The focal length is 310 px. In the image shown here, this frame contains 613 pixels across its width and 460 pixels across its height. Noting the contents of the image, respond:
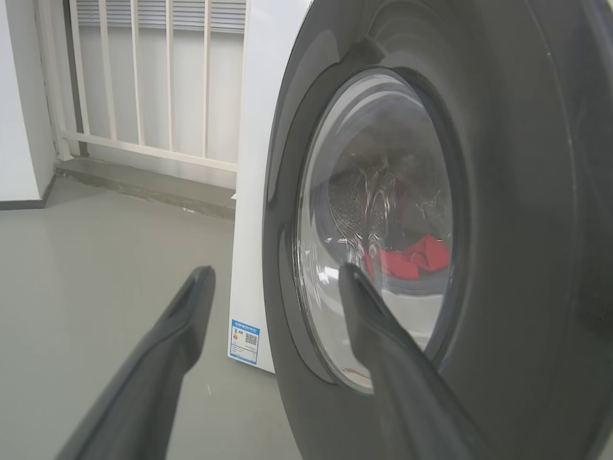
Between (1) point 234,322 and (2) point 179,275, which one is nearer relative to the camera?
(1) point 234,322

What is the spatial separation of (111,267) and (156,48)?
0.868 meters

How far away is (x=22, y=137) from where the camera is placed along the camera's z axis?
1.116 meters

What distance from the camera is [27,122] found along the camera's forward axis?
1.124m

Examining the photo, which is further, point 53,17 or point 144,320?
point 53,17

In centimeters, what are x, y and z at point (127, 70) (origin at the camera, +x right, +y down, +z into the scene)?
(-75.6, -67.7, 123.0)

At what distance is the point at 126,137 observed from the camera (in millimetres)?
1395

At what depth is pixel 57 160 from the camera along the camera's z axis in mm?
1427

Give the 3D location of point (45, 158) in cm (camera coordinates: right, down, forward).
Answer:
(-120.1, -33.1, 130.4)

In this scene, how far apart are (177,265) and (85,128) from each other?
3.069 ft

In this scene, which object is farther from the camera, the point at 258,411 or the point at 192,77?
the point at 192,77

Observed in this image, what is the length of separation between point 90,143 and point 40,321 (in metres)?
1.078

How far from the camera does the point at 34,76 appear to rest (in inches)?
45.60

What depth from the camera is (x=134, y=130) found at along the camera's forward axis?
1370 millimetres

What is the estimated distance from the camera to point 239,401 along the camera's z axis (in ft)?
2.122

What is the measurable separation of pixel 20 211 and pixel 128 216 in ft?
1.569

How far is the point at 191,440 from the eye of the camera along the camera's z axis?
55.9cm

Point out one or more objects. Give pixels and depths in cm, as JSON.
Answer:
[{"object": "white railing", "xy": [170, 76], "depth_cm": 119.4}]
